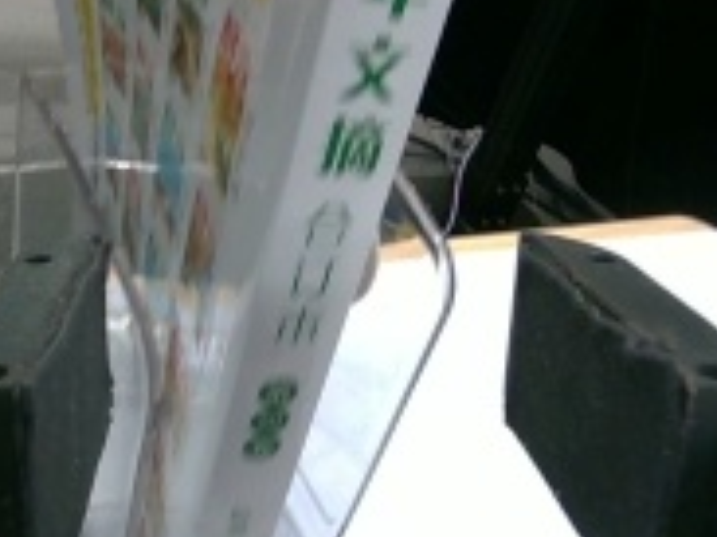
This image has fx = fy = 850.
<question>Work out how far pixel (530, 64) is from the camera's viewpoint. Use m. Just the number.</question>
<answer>1.539</answer>
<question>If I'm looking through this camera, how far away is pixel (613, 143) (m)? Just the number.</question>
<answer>1.557</answer>
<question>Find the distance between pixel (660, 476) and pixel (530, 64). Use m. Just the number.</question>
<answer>1.533</answer>
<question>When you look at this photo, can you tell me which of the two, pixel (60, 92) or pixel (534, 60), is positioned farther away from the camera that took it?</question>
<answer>pixel (534, 60)</answer>
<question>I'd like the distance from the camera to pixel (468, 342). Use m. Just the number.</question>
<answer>0.435</answer>
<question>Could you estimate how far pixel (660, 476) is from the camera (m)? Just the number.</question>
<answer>0.079</answer>
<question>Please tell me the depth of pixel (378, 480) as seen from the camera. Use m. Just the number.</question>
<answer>0.353</answer>
